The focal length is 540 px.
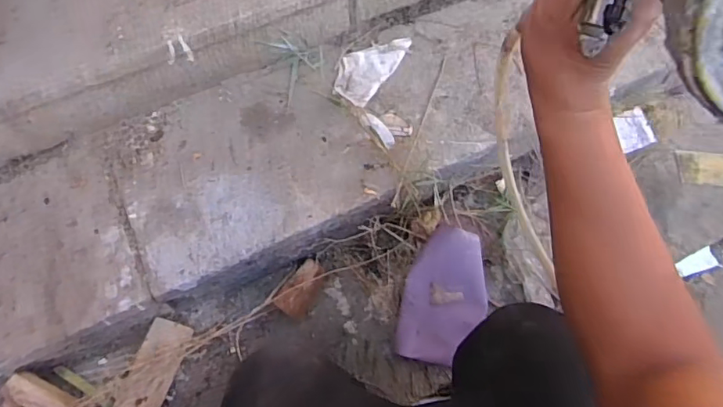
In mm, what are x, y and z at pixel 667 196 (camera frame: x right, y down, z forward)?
(575, -12, 1013)

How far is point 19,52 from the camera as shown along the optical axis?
31.22 inches

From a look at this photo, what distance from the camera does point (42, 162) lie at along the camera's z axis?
88.5 centimetres

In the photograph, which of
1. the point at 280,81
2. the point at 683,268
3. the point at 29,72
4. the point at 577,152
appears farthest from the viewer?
the point at 683,268

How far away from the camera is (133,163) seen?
88.9cm

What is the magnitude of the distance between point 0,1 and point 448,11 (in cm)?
74.6

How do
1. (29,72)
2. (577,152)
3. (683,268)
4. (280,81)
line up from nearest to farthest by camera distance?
1. (577,152)
2. (29,72)
3. (280,81)
4. (683,268)

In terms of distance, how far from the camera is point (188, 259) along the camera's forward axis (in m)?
0.818

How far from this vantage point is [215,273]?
82.1 centimetres

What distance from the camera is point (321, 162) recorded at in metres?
0.884

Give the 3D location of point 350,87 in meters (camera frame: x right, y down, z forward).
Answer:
(-0.020, -0.200, 0.931)

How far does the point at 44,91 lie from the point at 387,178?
0.523 meters

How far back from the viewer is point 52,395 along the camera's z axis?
79.1 cm

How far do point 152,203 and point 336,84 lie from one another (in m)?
0.364

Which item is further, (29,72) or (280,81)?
(280,81)

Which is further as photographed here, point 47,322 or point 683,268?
point 683,268

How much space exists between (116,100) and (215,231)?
27.3 centimetres

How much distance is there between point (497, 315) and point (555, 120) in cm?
33.0

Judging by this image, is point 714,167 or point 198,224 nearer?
point 198,224

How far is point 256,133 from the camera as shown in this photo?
2.975ft

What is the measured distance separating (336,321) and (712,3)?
0.821m

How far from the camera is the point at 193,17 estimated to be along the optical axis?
826 mm

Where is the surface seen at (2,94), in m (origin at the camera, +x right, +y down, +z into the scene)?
(-0.510, -0.155, 0.767)
